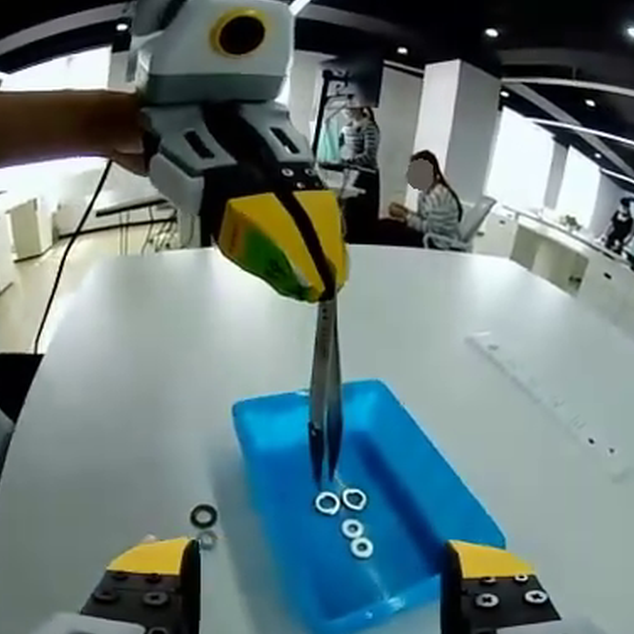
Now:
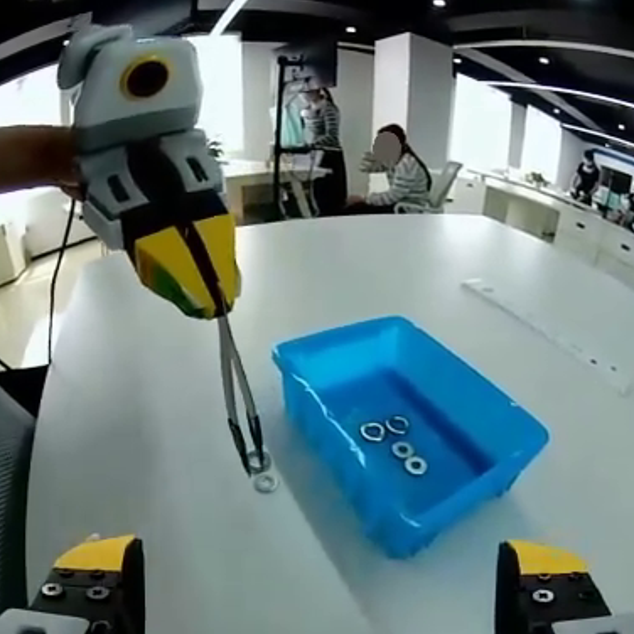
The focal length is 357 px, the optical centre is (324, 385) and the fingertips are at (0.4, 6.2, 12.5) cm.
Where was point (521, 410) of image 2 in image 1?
[480, 507]
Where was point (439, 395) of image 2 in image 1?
[404, 471]
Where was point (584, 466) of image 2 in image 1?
[556, 557]
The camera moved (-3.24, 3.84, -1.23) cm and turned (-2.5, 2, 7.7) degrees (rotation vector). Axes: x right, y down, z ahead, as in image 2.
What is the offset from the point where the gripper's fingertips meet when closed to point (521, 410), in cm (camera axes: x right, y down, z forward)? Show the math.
In image 1: (480, 507)
Lens distortion: too large to triangulate
Estimated depth ~ 20.7 cm
Right of the camera ~ 12.9 cm
Down from the camera ~ 1.6 cm
From the fingertips = (right, down, depth) - fingertips = (12.9, 1.6, 20.7) - (0.4, 6.2, 12.5) = (12.5, -4.6, 8.2) cm
Between the fingers? no
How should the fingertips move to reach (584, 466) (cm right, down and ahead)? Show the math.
In image 1: (556, 557)
Lens distortion: too large to triangulate
Estimated depth ~ 23.3 cm
Right of the camera ~ 21.5 cm
Down from the camera ~ 6.7 cm
From the fingertips = (right, down, depth) - fingertips = (21.5, 6.7, 23.3) - (0.4, 6.2, 12.5) = (21.1, 0.5, 10.8) cm
Between the fingers? no
